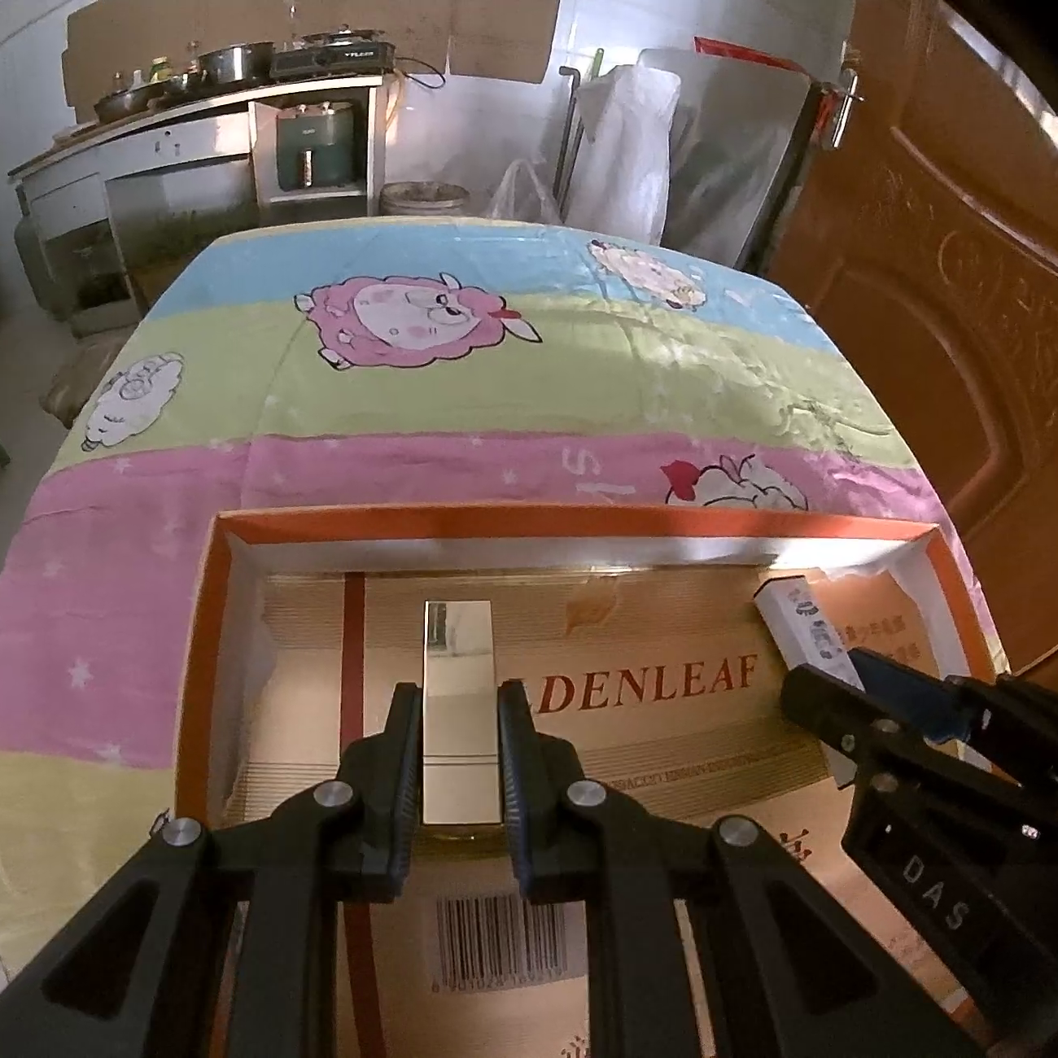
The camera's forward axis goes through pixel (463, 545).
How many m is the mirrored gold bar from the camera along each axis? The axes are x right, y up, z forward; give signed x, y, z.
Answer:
(0.000, -0.032, 0.111)
